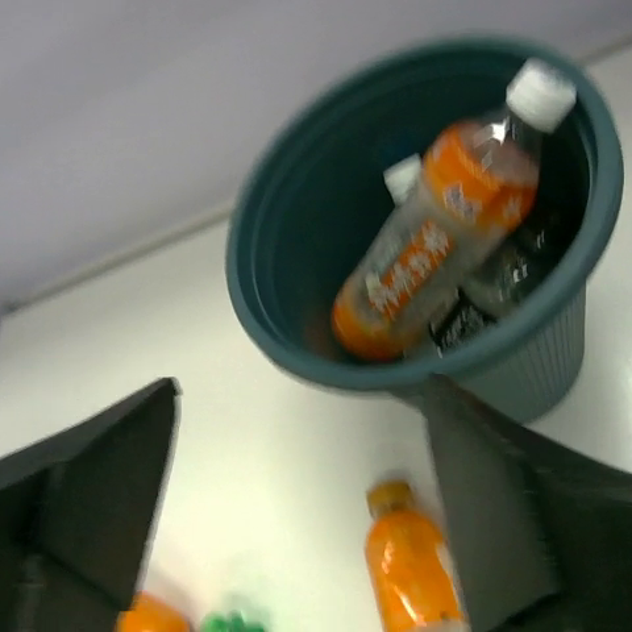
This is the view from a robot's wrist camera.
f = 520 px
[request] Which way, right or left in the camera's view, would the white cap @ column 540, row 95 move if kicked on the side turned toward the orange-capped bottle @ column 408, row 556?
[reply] right
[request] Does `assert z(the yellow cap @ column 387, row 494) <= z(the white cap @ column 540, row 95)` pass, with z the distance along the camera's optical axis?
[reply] no
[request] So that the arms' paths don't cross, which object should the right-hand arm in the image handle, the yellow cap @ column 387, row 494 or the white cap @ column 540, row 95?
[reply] the white cap
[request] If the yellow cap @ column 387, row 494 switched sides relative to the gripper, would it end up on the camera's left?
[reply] yes
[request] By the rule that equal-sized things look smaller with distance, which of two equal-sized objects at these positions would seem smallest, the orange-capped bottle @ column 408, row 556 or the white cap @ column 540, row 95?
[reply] the orange-capped bottle
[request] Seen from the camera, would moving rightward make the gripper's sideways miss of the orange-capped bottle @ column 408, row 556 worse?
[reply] no
